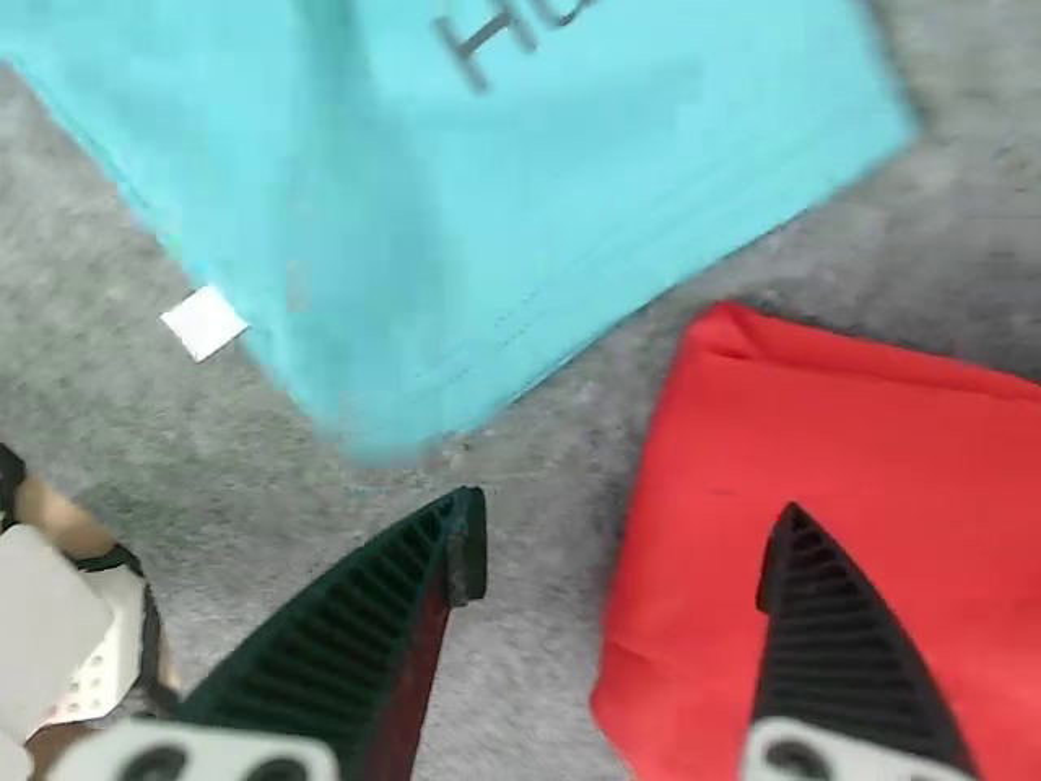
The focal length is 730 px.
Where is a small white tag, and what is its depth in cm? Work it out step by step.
Pixel: (204, 321)
Endpoints: (186, 300), (223, 345)
Size in the image = sqrt((223 - 186)**2 + (345 - 300)**2) = 58 px
Actual size ~ 1.5 cm
Depth = focal length * actual size / size in the image = 730 * 1.5 / 58 = 18.9 cm
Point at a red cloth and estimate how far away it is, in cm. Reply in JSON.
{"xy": [908, 451], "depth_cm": 18.2}
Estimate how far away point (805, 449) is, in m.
0.185
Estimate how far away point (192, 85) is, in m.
0.177
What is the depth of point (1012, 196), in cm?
17.9
